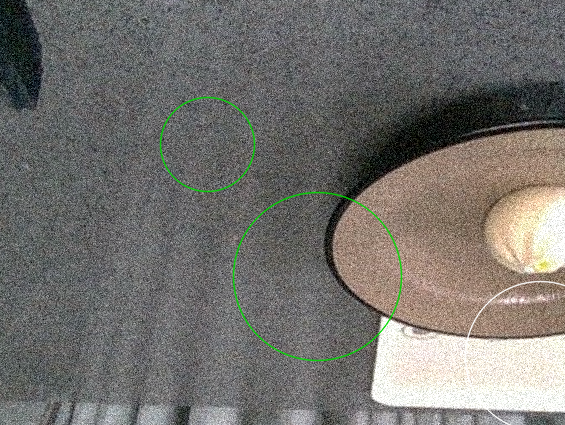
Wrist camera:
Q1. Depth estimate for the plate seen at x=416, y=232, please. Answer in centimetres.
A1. 38.6 cm

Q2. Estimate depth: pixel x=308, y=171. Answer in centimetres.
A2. 39.1 cm

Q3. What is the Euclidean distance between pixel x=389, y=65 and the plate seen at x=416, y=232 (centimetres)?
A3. 11.2 cm

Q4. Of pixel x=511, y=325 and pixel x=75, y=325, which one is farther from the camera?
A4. pixel x=75, y=325

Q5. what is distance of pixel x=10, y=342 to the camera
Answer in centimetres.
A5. 66.1 cm

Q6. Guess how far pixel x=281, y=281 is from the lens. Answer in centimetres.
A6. 51.1 cm

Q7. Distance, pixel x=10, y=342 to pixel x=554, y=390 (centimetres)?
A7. 53.0 cm

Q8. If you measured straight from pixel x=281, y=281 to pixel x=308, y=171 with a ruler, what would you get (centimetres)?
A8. 14.2 cm

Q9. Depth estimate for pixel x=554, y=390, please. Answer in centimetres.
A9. 65.3 cm

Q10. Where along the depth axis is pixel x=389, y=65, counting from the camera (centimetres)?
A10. 31.3 cm

